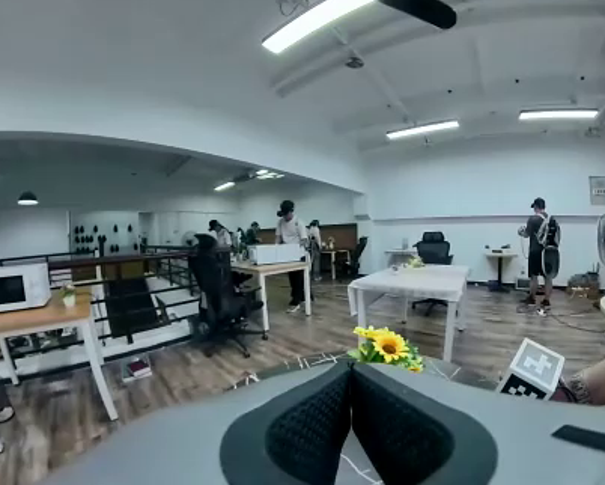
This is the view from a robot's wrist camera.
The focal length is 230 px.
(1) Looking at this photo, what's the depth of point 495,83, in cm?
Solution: Looks like 245.6 centimetres.
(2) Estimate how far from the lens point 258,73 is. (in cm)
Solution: Point 258,73 sits about 309.2 centimetres away.
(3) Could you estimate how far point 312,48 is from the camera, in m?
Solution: About 2.602 metres from the camera.
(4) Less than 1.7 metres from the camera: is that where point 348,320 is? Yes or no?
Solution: no
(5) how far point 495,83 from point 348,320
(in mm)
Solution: ~4484 millimetres
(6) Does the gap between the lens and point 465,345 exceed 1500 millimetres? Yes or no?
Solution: yes
